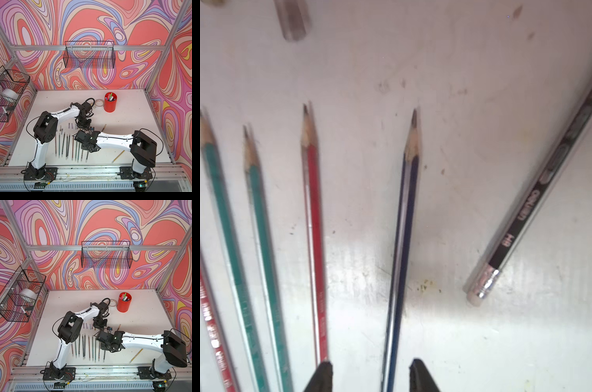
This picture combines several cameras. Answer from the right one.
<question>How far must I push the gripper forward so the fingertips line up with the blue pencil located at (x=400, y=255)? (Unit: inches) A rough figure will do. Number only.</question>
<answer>2</answer>
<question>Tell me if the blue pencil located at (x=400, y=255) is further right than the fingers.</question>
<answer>Yes</answer>
